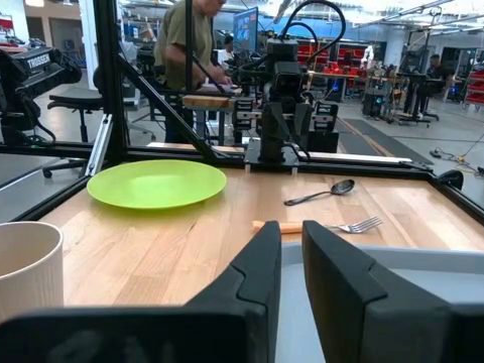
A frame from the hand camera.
The tray at (477, 277) within 500 millimetres of the fingers' ends?
(1) No (2) Yes
Answer: 2
Would the jaws have to travel up or down in the wrist-cam image to be aimed directly at the tan cup?
(1) up (2) down
Answer: 2
How far does the TCP still need to travel forward to reach the level of the tan cup?
(1) 59 millimetres (2) 240 millimetres (3) 119 millimetres
Answer: 3
what's the side-to-side gap from the fingers to the tan cup
(1) right: 216 millimetres (2) left: 216 millimetres
Answer: 2
